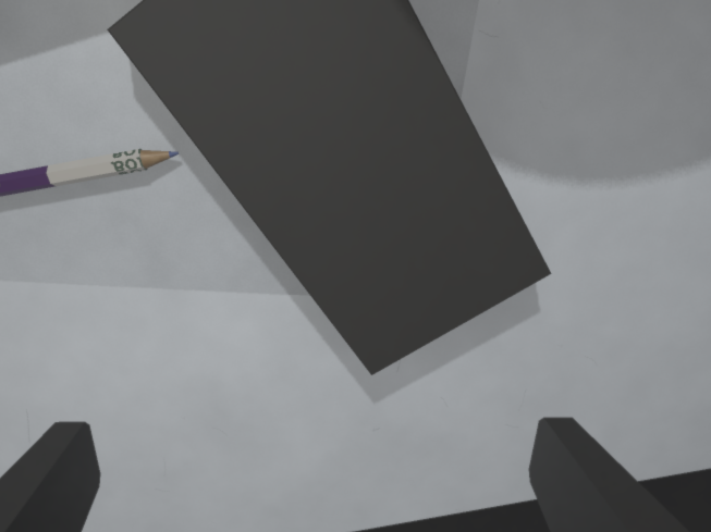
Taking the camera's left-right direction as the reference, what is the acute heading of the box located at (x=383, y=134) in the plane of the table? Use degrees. 58 deg
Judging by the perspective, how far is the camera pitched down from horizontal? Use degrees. 66 deg
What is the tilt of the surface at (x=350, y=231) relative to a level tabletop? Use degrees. 0 deg
